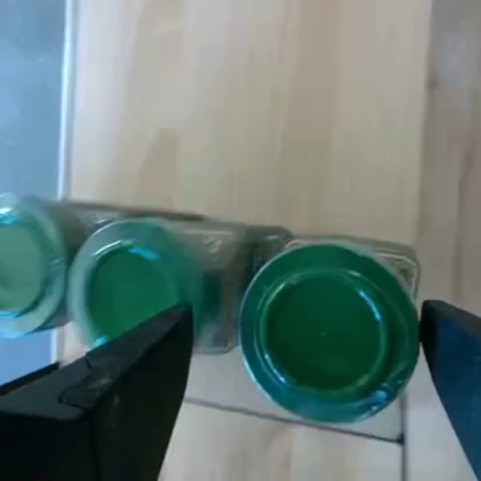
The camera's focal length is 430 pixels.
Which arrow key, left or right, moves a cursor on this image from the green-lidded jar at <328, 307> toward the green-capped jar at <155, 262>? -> Left
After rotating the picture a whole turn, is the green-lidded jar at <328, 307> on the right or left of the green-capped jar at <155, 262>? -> Right
